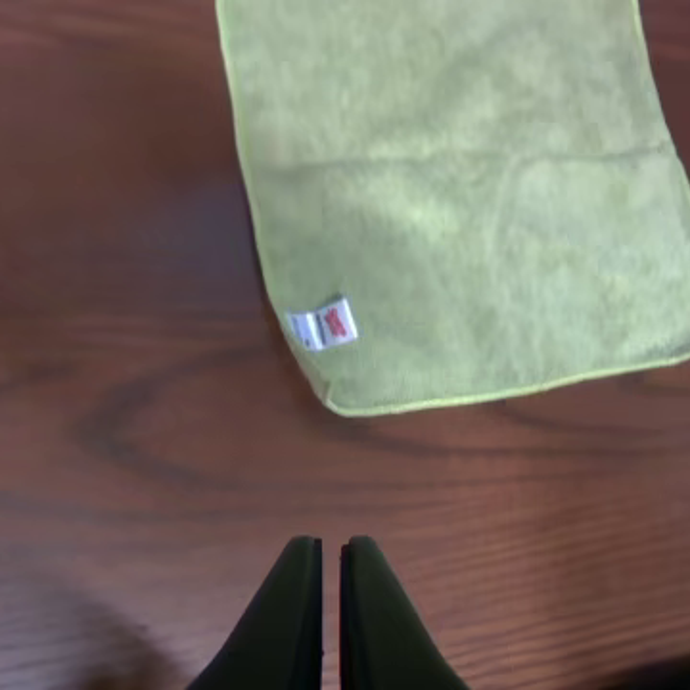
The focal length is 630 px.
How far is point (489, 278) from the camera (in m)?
0.364
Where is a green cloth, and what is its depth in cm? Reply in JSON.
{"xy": [472, 204], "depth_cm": 37.4}
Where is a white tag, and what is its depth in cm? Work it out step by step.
Pixel: (324, 326)
Edges: (296, 334), (353, 318)
Size in pixels = √((353 − 296)² + (334 − 318)²) = 59 px
Actual size ≈ 3.2 cm
Distance from the camera = focal length × actual size / size in pixels = 630 × 3.2 / 59 = 34.2 cm
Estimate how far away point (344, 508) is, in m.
0.313
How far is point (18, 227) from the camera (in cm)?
30.9
